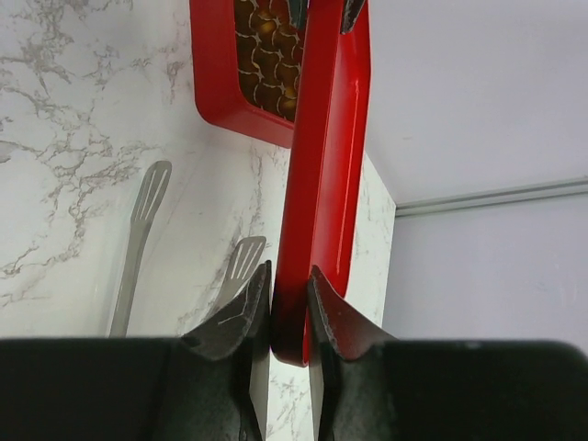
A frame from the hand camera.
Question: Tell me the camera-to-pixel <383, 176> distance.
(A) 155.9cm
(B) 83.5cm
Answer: B

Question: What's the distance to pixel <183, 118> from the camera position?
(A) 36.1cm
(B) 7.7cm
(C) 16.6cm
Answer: A

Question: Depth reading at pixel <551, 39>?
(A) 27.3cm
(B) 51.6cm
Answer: B

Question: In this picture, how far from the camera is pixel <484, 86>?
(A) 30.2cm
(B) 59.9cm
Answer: B

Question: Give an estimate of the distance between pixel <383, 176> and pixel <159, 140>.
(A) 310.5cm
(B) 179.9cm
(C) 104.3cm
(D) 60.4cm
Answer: D

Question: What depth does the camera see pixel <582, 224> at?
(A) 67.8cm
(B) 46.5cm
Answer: A

